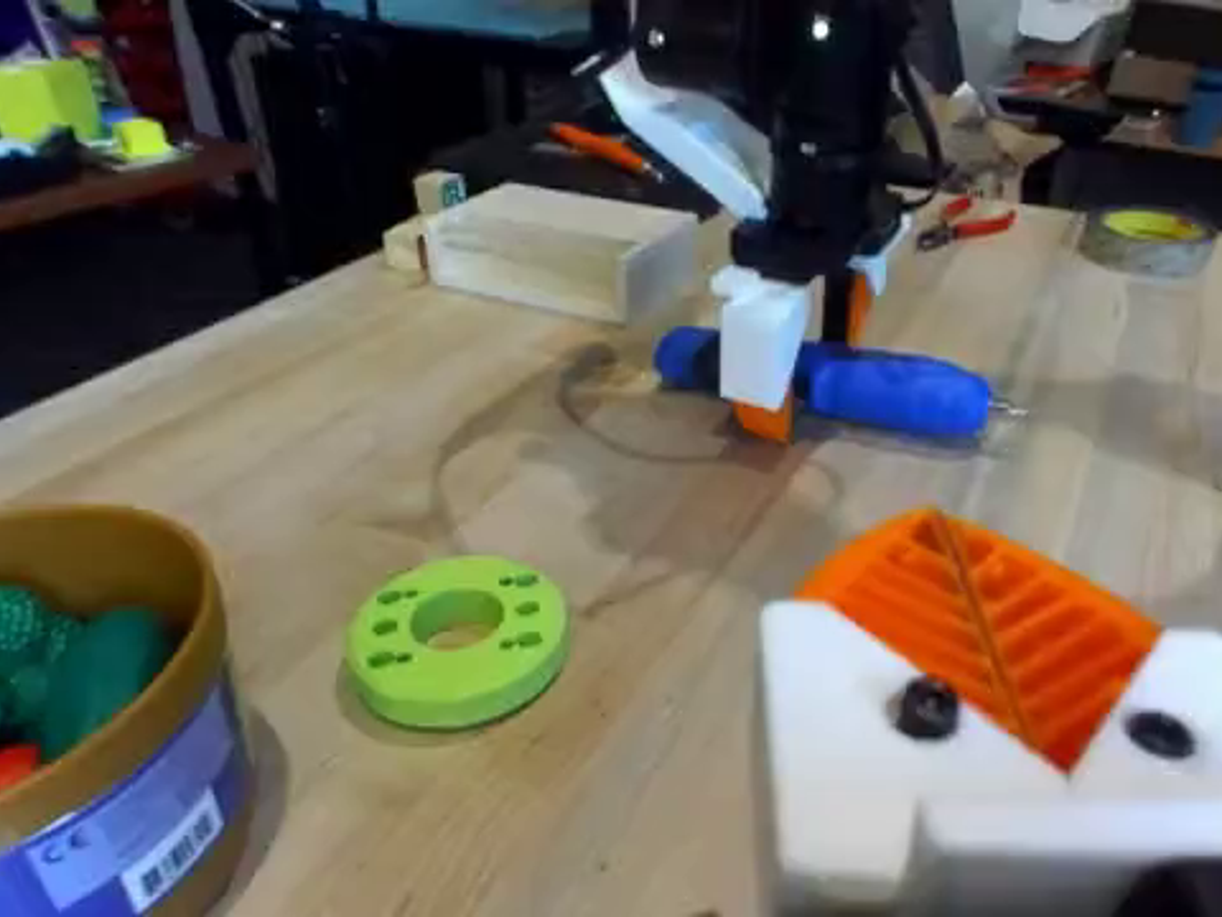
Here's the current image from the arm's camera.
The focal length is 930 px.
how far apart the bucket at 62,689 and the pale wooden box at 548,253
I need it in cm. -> Around 48.2 cm
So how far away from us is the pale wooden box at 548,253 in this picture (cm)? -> Around 69.8 cm
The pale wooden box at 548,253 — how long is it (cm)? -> Around 21.4 cm
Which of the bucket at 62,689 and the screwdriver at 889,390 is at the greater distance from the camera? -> The screwdriver
